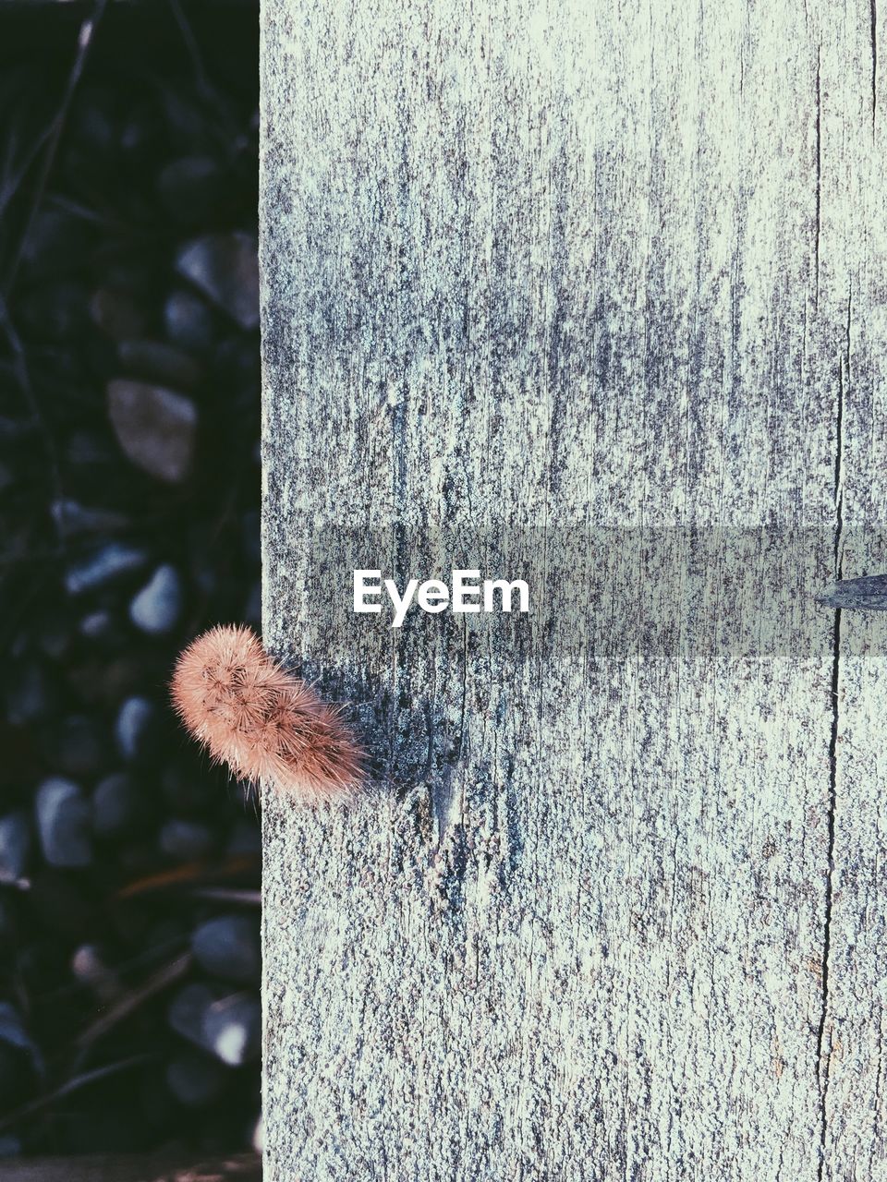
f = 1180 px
- the gray pebble at (154, 428) est. width: 1.7 cm
- the gray pebble at (154, 428) end-to-end length: 2.5 cm
- the orange caterpillar at (262, 718) grip opening: 1.7 cm
- the orange caterpillar at (262, 718) major axis length: 3.5 cm
- distance from camera to the orange caterpillar at (262, 718): 18.6 cm
